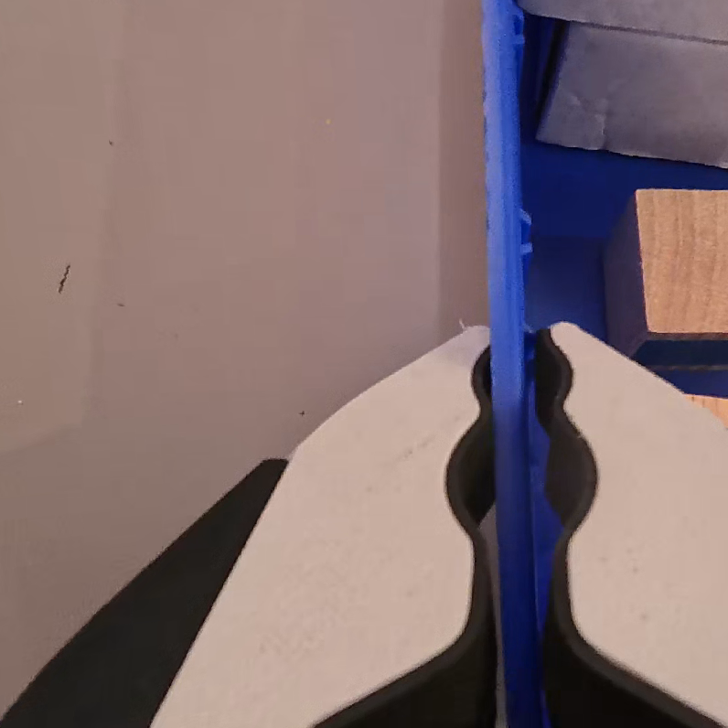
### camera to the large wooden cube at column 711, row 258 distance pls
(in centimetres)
Close to 16.9 cm.

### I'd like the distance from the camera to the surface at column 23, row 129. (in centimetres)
I'd say 24.5 cm.

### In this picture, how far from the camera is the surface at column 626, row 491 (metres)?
0.083 m.

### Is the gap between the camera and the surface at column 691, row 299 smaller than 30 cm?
yes

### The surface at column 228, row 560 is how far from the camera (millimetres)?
84 mm or so.

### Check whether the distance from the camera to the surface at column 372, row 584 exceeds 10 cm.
no

